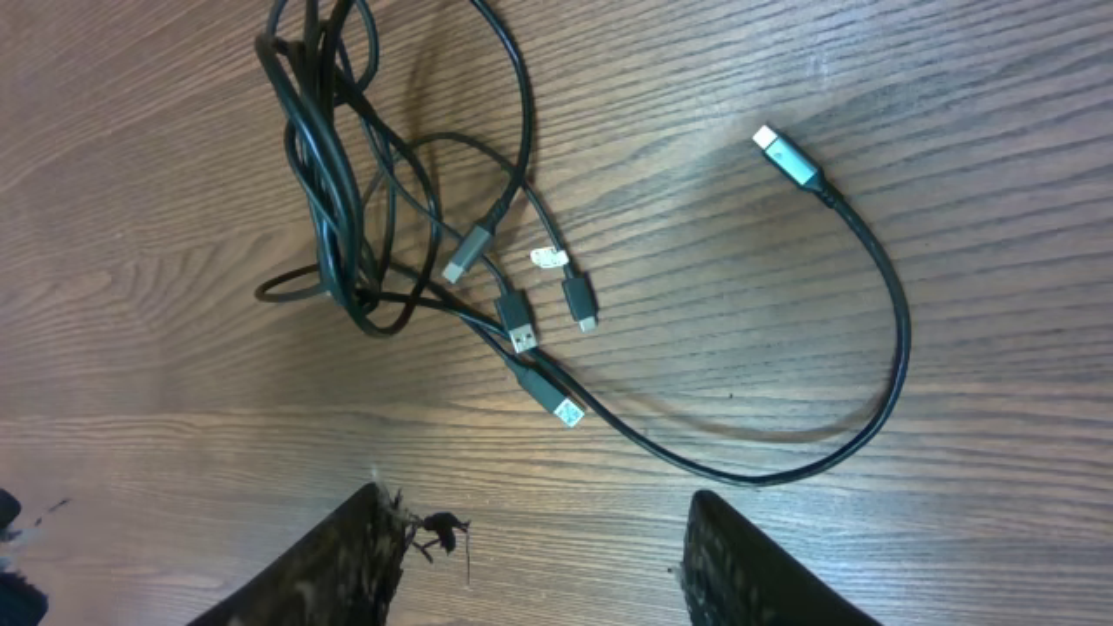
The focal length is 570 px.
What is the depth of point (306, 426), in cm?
39.4
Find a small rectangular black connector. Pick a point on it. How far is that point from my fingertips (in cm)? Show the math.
Where the fingertips would meet: at (550, 517), depth ≈ 9.5 cm
Small rectangular black connector: at (512, 305), depth ≈ 29.2 cm
Ahead = object depth - fingertip depth = 29.2 - 9.5 = 19.7 cm
Right of the fingertips ≈ -2.0 cm
Down from the fingertips ≈ -3.7 cm
Straight-line distance = √(ahead² + right² + down²) = √(19.7² + (-2.0)² + (-3.7)²) = 20.1 cm
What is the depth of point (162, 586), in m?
0.548
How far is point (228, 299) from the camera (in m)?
0.388
